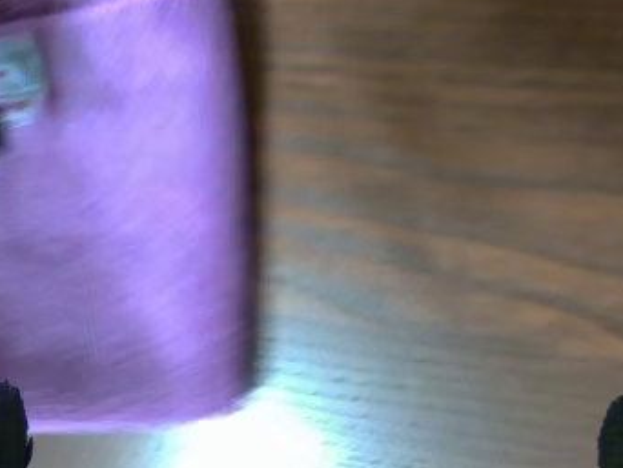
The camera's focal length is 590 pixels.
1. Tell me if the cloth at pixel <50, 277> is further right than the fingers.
no
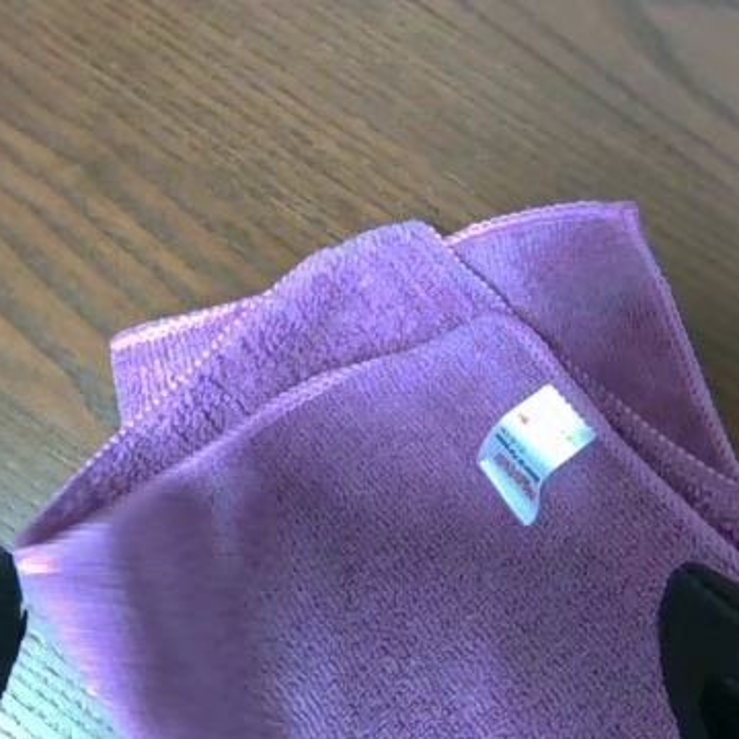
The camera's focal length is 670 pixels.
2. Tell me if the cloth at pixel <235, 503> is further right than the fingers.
no
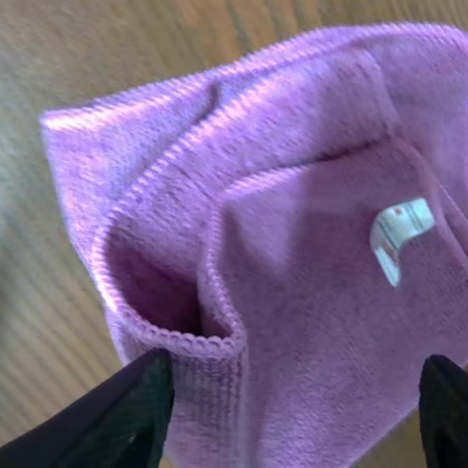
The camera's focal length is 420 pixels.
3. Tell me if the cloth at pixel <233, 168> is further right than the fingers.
no
